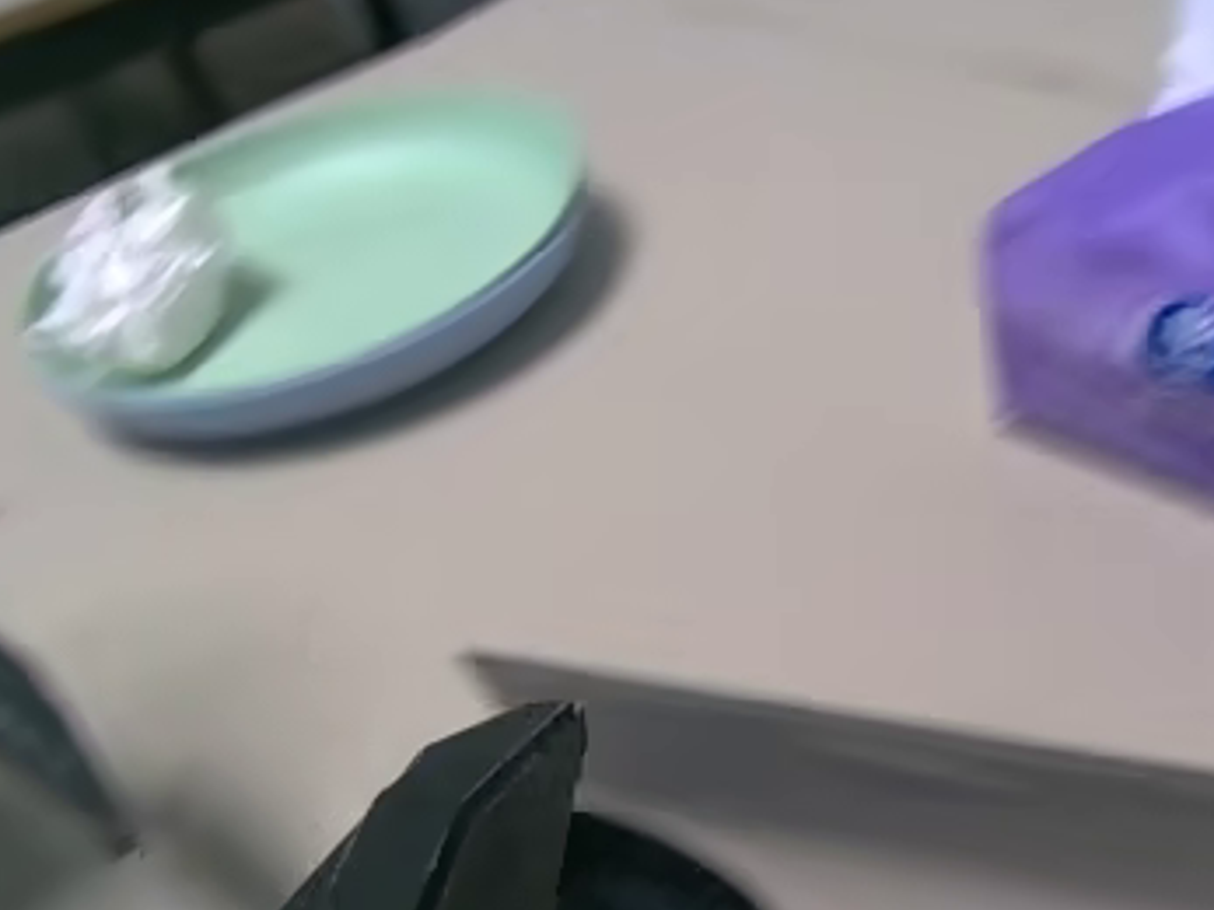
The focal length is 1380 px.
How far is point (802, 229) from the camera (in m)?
0.464
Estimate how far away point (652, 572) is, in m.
0.341
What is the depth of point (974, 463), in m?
0.351
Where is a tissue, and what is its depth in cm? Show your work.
Position in the image: (138, 274)
Endpoints: (61, 249), (225, 300)
Size in the image = sqrt((225 - 61)^2 + (300 - 249)^2) = 172 px
Actual size: about 5.5 cm
Distance = focal length * actual size / size in the image = 1380 * 5.5 / 172 = 44.1 cm
